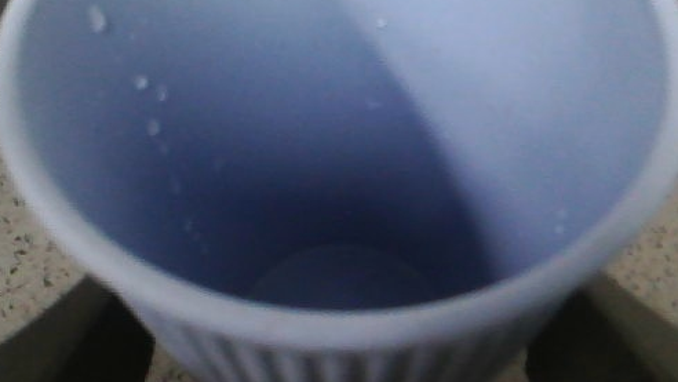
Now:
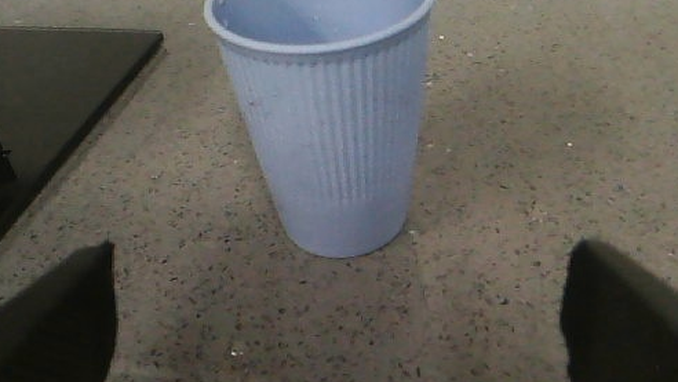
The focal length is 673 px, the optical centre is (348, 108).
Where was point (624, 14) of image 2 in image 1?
out of view
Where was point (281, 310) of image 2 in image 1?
out of view
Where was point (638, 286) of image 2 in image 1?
on the gripper
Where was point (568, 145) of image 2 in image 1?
out of view
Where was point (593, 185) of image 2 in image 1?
out of view
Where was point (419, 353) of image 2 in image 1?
out of view
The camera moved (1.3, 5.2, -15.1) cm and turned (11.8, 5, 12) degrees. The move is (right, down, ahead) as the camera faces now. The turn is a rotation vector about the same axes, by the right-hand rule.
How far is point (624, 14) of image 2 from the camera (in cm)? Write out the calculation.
Match in image 1: out of view, so can't triangulate
Depth by eye ≈ 42.5 cm
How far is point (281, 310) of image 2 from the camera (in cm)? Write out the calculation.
Match in image 1: out of view, so can't triangulate
Depth by eye ≈ 25.7 cm
